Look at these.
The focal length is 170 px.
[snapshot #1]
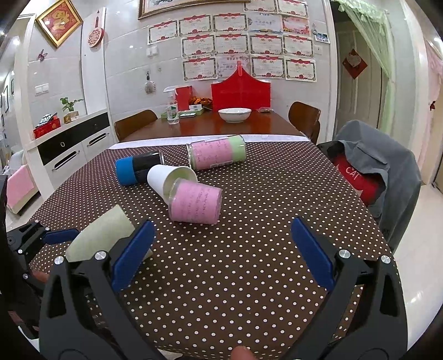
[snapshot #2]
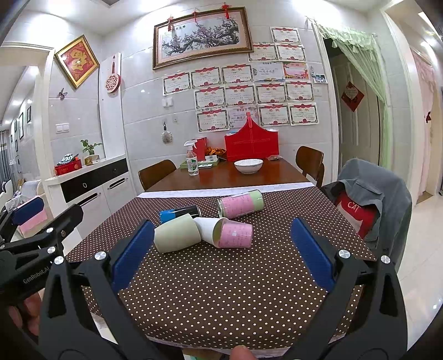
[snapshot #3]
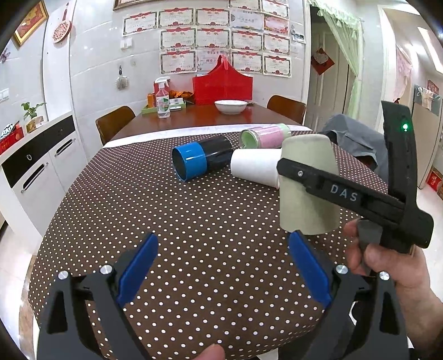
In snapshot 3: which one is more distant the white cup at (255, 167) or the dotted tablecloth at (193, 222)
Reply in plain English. the white cup
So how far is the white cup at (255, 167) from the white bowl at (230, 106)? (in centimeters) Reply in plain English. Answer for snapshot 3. About 59.9 centimetres apart.
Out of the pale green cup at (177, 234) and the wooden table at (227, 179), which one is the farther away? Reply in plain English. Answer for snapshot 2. The wooden table.
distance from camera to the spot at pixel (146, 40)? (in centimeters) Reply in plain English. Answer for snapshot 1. Looks like 105.1 centimetres.
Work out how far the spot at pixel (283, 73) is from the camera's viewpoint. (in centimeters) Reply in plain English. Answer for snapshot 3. I'd say 124.6 centimetres.
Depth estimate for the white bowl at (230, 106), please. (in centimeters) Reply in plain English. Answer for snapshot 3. Around 78.2 centimetres.
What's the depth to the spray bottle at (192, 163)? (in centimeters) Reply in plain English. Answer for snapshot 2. The depth is 104.5 centimetres.
